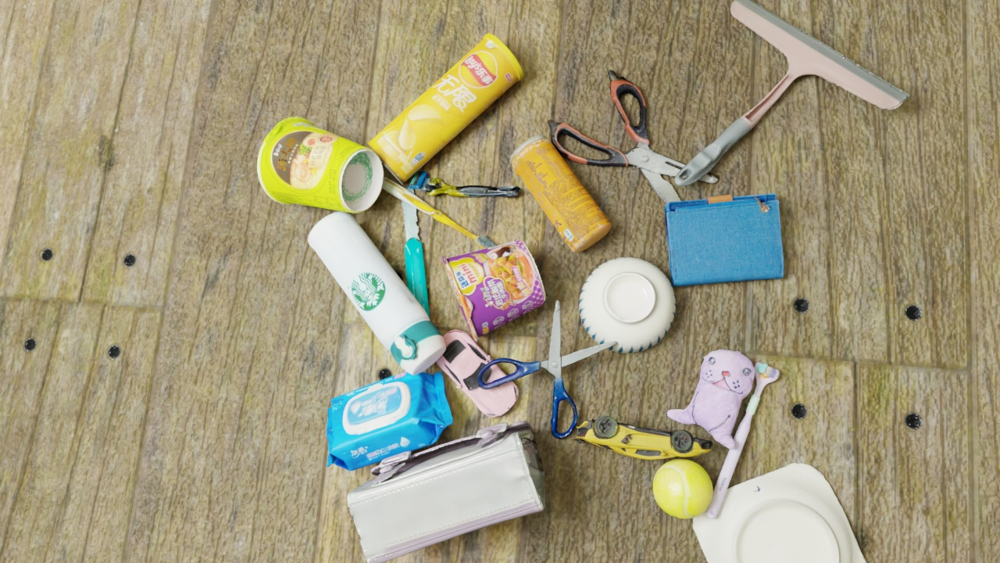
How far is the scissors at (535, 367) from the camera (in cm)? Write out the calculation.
Opposite edges: (479, 368), (573, 431)
Actual size across the view ≈ 13.2 cm
Apparent size = √((573 − 479)² + (431 − 368)²) = 113 px
Focal length ≈ 720 px
Depth = focal length × actual size ÷ apparent size = 720 × 13.2 ÷ 113 = 84.1 cm
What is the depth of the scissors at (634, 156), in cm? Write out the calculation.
Opposite edges: (549, 121), (679, 200)
Actual size across the view ≈ 19.3 cm
Apparent size = √((679 − 549)² + (200 − 121)²) = 152 px
Depth = focal length × actual size ÷ apparent size = 720 × 19.3 ÷ 152 = 91.4 cm
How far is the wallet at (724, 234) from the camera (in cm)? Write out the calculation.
Opposite edges: (666, 239), (781, 239)
Actual size across the view ≈ 13.8 cm
Apparent size = 781 − 666 = 115 px
Depth = focal length × actual size ÷ apparent size = 720 × 13.8 ÷ 115 = 86.4 cm
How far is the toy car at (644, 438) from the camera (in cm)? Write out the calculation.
Opposite edges: (576, 428), (709, 452)
Actual size across the view ≈ 15.4 cm
Apparent size = √((709 − 576)² + (452 − 428)²) = 135 px
Depth = focal length × actual size ÷ apparent size = 720 × 15.4 ÷ 135 = 82.1 cm
